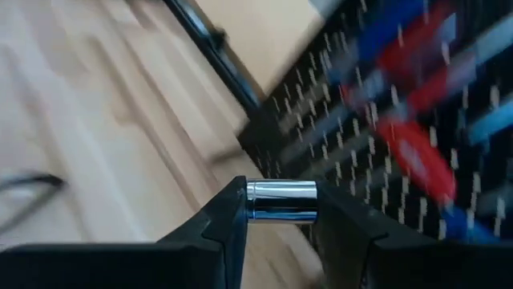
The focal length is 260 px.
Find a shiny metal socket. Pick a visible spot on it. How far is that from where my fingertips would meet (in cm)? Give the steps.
Where the fingertips would meet: pixel (281, 187), depth ≈ 10.9 cm
Shiny metal socket: pixel (280, 201), depth ≈ 9.3 cm
Forward = object depth - fingertip depth = 9.3 - 10.9 = -1.6 cm
Right of the fingertips ≈ -0.2 cm
Down from the fingertips ≈ 0.2 cm
Distance = √(forward² + right² + down²) = √((-1.6)² + (-0.2)² + 0.2²) = 1.6 cm
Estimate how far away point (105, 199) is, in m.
0.29
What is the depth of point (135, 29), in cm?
49.1
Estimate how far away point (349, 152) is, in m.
0.29
